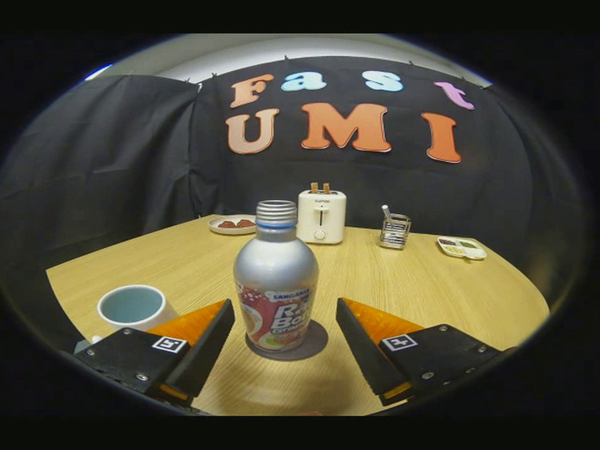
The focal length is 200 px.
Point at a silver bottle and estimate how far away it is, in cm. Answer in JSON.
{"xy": [275, 281], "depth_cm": 14.5}
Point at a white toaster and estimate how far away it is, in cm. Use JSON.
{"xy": [322, 215], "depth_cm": 59.5}
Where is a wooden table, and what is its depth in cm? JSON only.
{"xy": [424, 287], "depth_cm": 31.2}
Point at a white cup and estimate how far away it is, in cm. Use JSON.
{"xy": [134, 307], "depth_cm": 15.9}
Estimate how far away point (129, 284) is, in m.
0.321
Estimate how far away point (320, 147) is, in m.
0.783
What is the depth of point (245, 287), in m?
0.156
